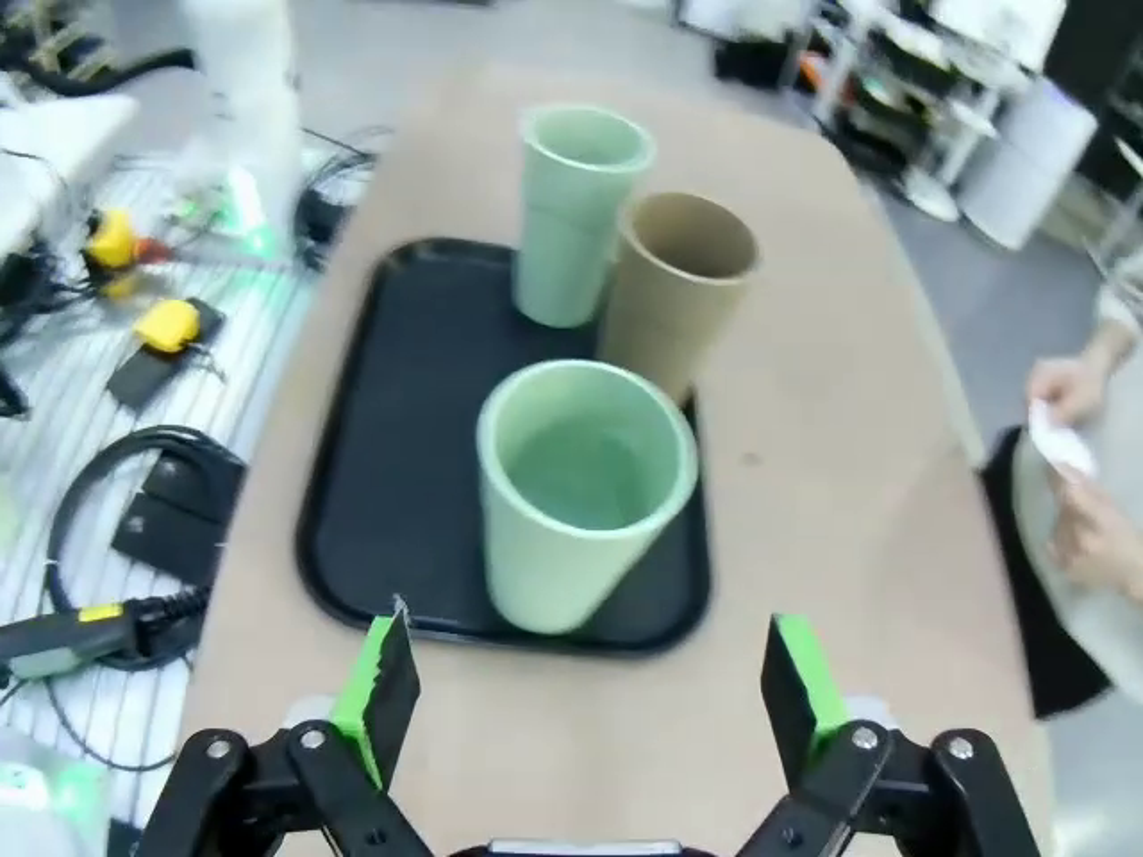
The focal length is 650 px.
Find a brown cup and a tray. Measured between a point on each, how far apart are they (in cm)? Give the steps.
Brown cup: at (675, 299), depth ≈ 34.8 cm
Tray: at (390, 513), depth ≈ 40.0 cm
Gap across the image ≈ 21.3 cm
Depth gap = 40.0 - 34.8 = 5.2 cm
Distance = √(gap across the image² + depth gap²) = √(21.3² + 5.2²) = 21.9 cm
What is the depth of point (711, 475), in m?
0.462
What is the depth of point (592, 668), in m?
0.372
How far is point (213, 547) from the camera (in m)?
0.491
